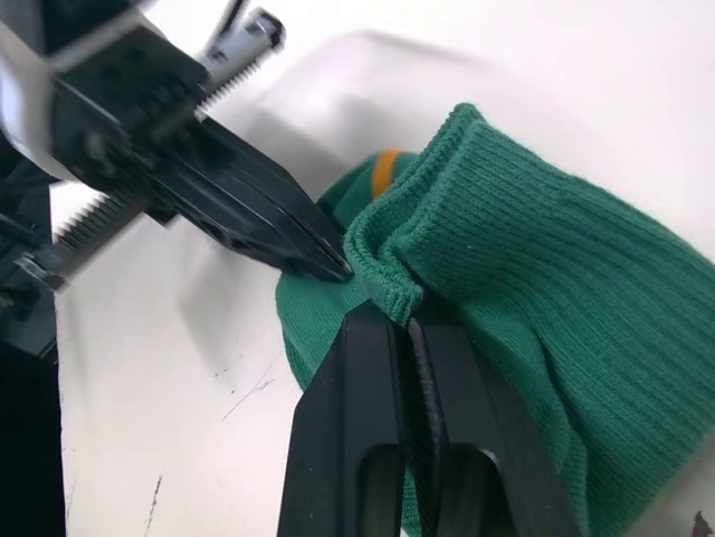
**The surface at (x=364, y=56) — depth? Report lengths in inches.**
8.7 inches

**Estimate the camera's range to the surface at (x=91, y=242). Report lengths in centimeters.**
14.4 centimeters

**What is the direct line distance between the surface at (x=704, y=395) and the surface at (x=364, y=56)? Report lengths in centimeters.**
20.3 centimeters

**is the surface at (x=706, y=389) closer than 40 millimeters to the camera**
no

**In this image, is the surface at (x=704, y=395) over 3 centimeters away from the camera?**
yes

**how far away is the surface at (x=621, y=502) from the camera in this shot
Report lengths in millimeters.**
79 millimeters

